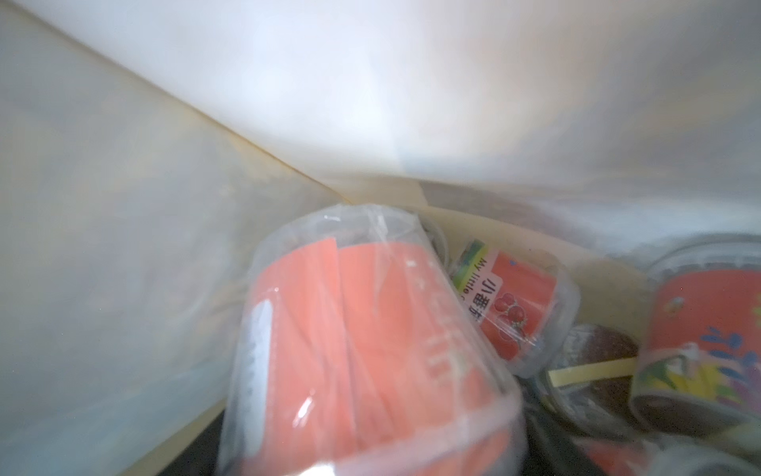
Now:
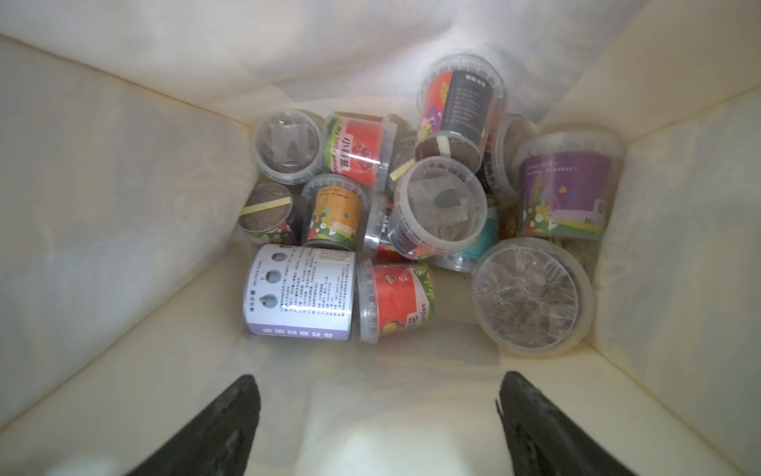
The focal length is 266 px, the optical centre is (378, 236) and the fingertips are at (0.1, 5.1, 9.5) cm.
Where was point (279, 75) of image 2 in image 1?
[440, 178]
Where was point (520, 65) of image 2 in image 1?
out of view
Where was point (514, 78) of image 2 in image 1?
out of view
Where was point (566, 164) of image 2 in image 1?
out of view
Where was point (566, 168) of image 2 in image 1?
out of view
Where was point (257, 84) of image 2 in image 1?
[399, 177]
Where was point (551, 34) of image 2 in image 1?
out of view
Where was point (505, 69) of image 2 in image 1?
out of view
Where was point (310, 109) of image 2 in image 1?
[445, 220]
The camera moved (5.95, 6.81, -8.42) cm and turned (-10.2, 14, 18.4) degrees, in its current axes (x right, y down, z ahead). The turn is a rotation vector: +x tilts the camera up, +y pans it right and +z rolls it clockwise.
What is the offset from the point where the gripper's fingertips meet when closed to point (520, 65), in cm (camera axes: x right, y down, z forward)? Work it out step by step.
In image 1: out of view, so can't triangulate
Estimated depth: about 18.4 cm
Right of the camera: about 9.8 cm
Down from the camera: about -11.0 cm
Offset = (right, down, depth) - fingertips = (9.8, -11.0, 18.4) - (0.1, 5.1, 9.5) = (9.7, -16.1, 8.9) cm
If I closed now, would that point be between the fingertips? no
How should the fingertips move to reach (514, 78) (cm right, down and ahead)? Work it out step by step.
In image 1: out of view, so can't triangulate
Estimated depth: about 19.7 cm
Right of the camera: about 10.1 cm
Down from the camera: about -10.9 cm
Offset = (right, down, depth) - fingertips = (10.1, -10.9, 19.7) - (0.1, 5.1, 9.5) = (10.0, -16.0, 10.2) cm
If I closed now, would that point be between the fingertips? no
